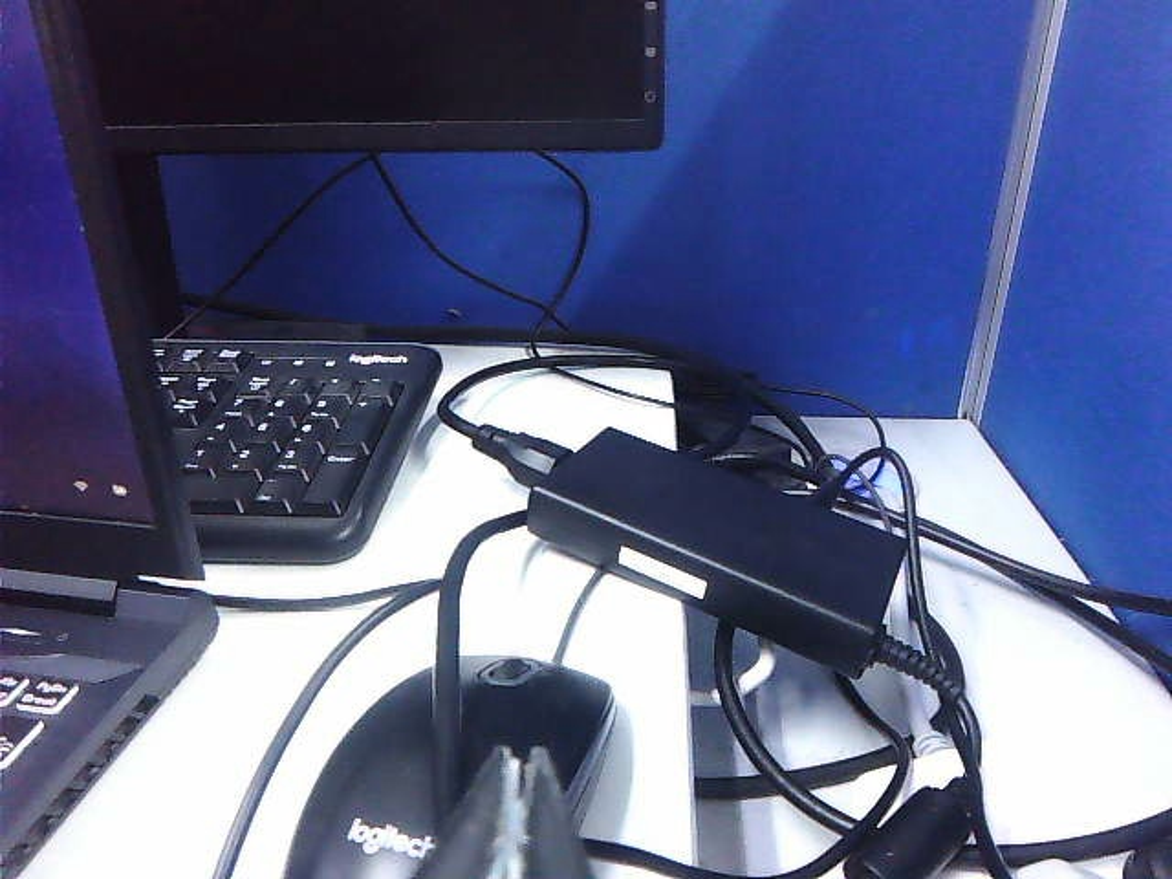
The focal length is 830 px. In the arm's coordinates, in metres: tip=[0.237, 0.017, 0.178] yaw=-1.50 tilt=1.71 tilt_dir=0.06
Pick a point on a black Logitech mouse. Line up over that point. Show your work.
Black Logitech mouse: at (412, 788)
Spot straight below the gripper: below the image
Offset right in the image ≈ -0.035 m
Offset up in the image ≈ 0.064 m
Image right, in the arm's axes = (cos(yaw), sin(yaw)) = (cos(-1.50), sin(-1.50)) = (0.071, -0.997)
Image up, in the arm's axes = (-sin(yaw), cos(yaw)) = (0.997, 0.071)
Move = offset right × image right + offset up × image up = -0.035 × (0.071, -0.997) + 0.064 × (0.997, 0.071) = (0.061, 0.039) m
Goal = tip + move = (0.237, 0.017) + (0.061, 0.039) = (0.298, 0.056) m
Length of the move = √(0.061² + 0.039²) = 0.072 m
Already lined up (within 0.02 m)? 0.072 ≥ 0.02, so no
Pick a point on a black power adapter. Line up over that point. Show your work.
Black power adapter: at (726, 542)
Spot straight below the gripper: below the image
Offset right in the image ≈ 0.050 m
Offset up in the image ≈ 0.186 m
Image right, in the arm's axes = (cos(yaw), sin(yaw)) = (cos(-1.50), sin(-1.50)) = (0.071, -0.997)
Image up, in the arm's axes = (-sin(yaw), cos(yaw)) = (0.997, 0.071)
Move = offset right × image right + offset up × image up = 0.050 × (0.071, -0.997) + 0.186 × (0.997, 0.071) = (0.189, -0.037) m
Goal = tip + move = (0.237, 0.017) + (0.189, -0.037) = (0.426, -0.020) m
Length of the move = √(0.189² + (-0.037)²) = 0.193 m
Already lined up (within 0.02 m)? 0.193 ≥ 0.02, so no
